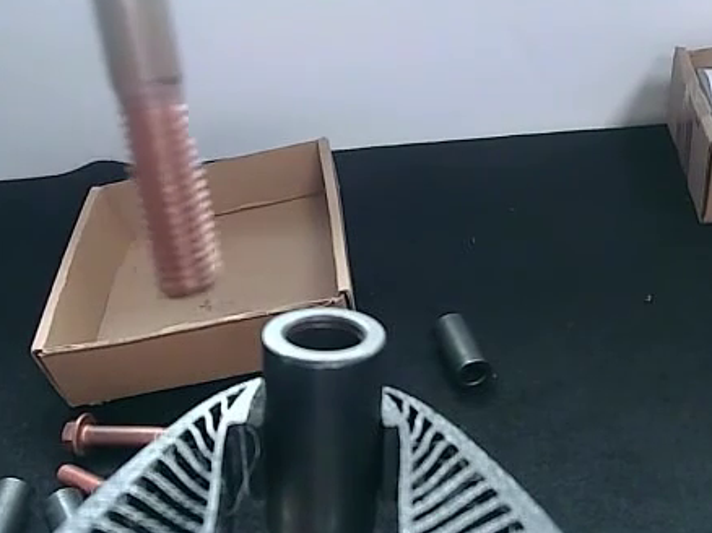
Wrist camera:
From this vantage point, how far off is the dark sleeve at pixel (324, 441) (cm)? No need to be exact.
12 cm

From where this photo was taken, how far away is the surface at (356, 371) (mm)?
113 mm

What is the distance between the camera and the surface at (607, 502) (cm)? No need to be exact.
29 cm

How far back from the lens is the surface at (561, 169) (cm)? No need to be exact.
48 cm

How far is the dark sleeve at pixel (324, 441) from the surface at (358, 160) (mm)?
449 mm

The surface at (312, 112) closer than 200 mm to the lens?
No

